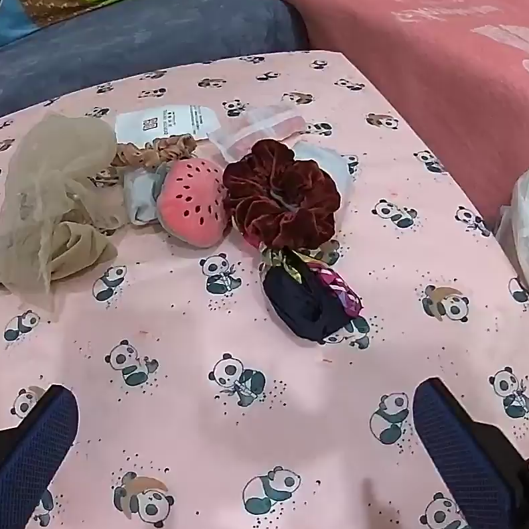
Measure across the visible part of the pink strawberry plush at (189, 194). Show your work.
Real size: about 6.9 cm
Edge pixels: (184, 159), (199, 248)
Apparent size = sqrt((199 - 184)^2 + (248 - 159)^2) = 90 px
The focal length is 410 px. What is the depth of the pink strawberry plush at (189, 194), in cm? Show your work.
Distance = focal length * real size / apparent size = 410 * 6.9 / 90 = 31.4 cm
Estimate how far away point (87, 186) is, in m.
0.288
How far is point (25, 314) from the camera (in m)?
0.292
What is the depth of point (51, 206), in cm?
26.3
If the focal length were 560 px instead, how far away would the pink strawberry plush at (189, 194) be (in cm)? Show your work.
Distance = focal length * real size / apparent size = 560 * 6.9 / 90 = 42.9 cm
